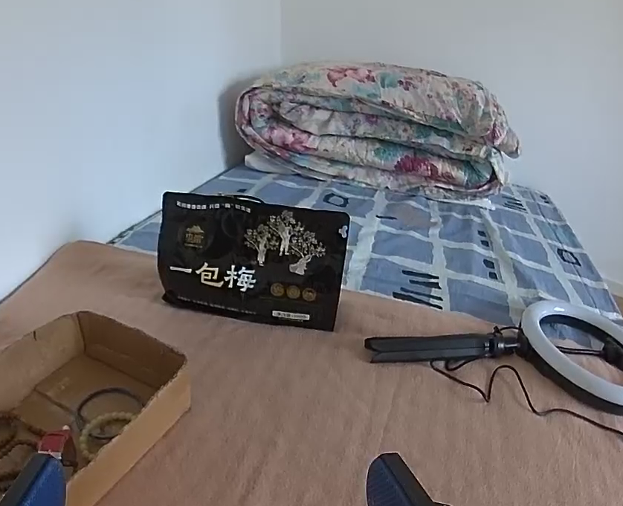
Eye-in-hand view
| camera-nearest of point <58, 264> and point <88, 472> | point <88, 472> |
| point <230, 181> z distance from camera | 46.7 inches |
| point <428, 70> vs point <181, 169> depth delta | 6.5 inches |
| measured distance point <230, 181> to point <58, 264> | 23.6 inches |
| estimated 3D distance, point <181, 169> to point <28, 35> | 21.7 inches |
